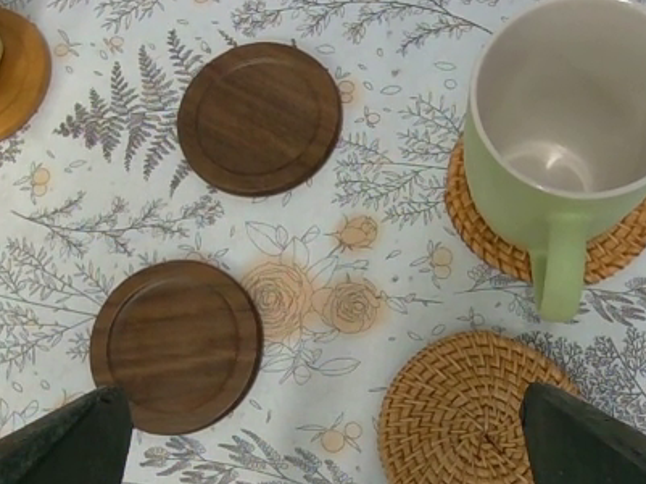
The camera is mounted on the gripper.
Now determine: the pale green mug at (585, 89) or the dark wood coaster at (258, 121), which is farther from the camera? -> dark wood coaster
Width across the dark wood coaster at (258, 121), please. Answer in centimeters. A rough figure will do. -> 9
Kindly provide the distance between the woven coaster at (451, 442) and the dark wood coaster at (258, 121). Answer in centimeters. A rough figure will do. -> 20
